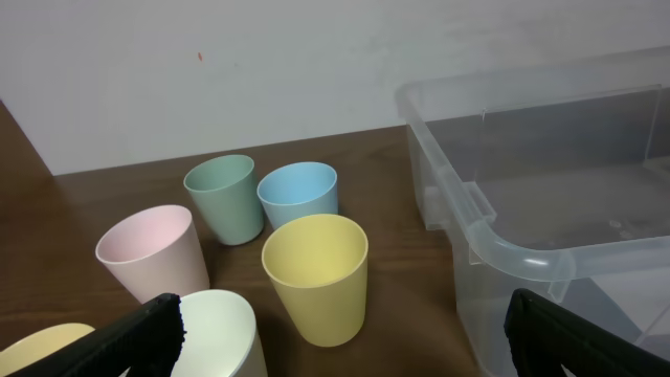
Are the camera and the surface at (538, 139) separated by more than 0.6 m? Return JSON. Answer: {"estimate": false}
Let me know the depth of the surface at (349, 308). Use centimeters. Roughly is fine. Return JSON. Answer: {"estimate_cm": 24}
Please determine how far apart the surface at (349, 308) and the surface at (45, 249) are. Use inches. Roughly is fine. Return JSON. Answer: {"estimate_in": 17}
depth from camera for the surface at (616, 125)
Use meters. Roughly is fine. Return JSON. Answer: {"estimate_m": 0.39}
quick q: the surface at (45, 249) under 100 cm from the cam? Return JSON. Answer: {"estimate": true}
